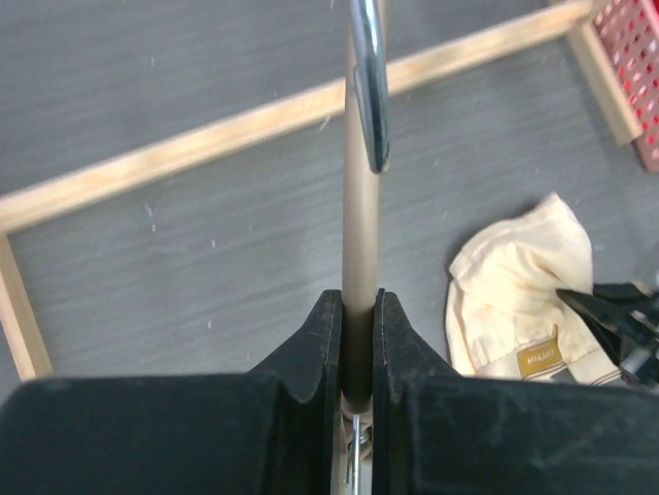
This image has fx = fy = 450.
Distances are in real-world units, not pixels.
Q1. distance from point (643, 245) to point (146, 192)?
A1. 48.6 centimeters

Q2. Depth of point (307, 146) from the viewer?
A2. 43.1 centimeters

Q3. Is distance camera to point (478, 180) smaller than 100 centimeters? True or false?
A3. True

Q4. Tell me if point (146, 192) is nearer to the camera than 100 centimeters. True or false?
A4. True

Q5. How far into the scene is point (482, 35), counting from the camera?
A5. 40.3 centimeters

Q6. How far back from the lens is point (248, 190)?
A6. 42.4 centimeters

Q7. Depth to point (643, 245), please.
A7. 42.5 centimeters

